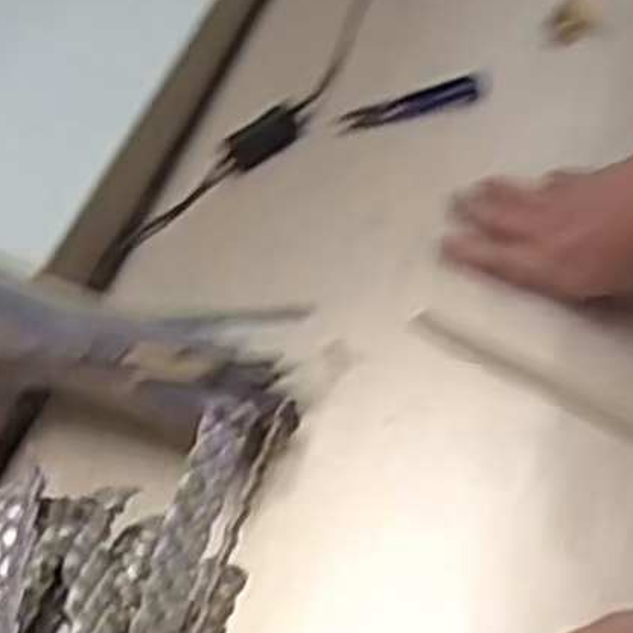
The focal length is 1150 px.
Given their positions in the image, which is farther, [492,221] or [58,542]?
[492,221]

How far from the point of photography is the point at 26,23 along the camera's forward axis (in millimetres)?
1189

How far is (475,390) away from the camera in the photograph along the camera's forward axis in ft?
1.98

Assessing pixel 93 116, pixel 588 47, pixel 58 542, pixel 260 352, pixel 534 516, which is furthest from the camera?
pixel 93 116

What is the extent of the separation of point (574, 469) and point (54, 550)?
1.094 feet

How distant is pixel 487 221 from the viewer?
0.67 m

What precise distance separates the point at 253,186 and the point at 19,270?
177mm

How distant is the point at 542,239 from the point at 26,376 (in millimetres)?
287

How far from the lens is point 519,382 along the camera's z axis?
599mm

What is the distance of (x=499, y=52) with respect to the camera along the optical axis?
79.7 cm

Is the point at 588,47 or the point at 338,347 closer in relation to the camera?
the point at 338,347

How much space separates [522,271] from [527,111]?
6.63 inches

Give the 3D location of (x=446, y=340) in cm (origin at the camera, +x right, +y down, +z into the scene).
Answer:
(7.1, 1.3, 63.0)

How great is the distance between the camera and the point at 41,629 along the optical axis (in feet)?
0.89

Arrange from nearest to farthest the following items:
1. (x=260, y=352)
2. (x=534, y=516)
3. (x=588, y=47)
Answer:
(x=534, y=516) → (x=260, y=352) → (x=588, y=47)

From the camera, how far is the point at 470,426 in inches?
23.20

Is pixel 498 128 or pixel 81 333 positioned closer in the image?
pixel 81 333

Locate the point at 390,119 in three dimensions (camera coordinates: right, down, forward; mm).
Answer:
(50, -131, 780)

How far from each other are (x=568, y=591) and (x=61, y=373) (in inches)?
11.03

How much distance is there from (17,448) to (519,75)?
16.13 inches

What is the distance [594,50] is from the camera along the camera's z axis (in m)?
0.80

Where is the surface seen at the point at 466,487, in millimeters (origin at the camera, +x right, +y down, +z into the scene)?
(75, 86, 570)

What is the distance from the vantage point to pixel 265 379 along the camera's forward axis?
595 mm
